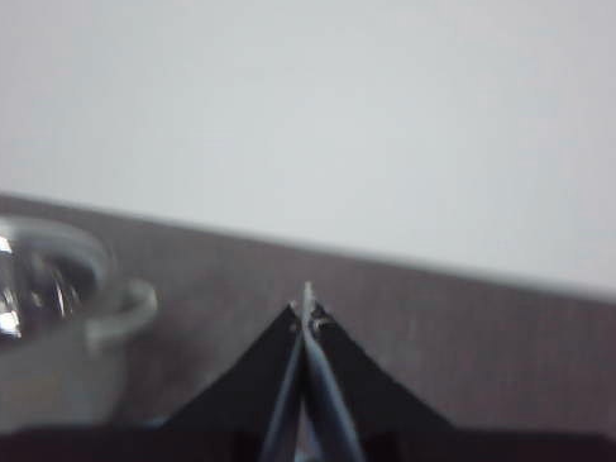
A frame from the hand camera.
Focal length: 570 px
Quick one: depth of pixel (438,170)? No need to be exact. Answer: Approximately 76 centimetres.
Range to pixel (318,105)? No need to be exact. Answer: It's about 78 centimetres away.
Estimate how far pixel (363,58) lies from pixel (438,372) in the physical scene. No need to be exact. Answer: About 40 centimetres apart.
